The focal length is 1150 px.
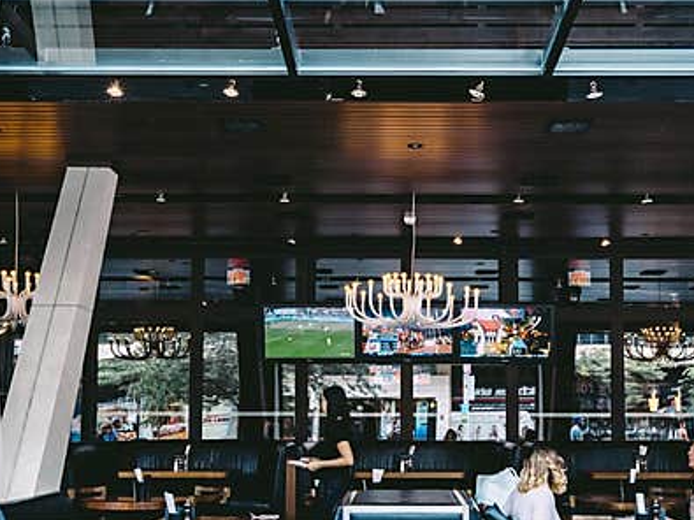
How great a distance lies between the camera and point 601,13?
482 centimetres

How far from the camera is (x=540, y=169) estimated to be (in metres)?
9.81

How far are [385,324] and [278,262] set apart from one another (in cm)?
187

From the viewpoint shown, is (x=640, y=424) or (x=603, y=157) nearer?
(x=603, y=157)

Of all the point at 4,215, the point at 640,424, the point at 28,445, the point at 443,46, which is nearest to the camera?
the point at 443,46

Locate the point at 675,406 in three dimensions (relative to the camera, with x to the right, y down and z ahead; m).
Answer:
(4.22, 1.88, 14.46)

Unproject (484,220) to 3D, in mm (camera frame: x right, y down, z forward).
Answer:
(1489, -426, 12422)

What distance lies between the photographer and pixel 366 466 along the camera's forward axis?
12.5m

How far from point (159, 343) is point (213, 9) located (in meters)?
10.0

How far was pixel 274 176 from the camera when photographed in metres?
10.3

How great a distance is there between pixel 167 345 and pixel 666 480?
21.5 feet

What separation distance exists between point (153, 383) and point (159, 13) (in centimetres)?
1021

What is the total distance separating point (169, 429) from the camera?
14955mm

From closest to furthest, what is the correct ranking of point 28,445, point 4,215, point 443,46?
point 443,46, point 28,445, point 4,215

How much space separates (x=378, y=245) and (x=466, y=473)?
3.32 meters

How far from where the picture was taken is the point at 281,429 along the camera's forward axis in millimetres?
14933

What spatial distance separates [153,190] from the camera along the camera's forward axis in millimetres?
11004

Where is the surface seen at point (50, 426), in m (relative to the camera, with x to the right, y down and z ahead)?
(-2.29, 1.29, 8.93)

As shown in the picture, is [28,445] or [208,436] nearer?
[28,445]

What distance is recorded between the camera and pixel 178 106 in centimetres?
785

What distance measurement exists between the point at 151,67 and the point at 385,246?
28.6 feet

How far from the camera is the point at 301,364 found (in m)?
14.9

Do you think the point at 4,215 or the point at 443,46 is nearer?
the point at 443,46
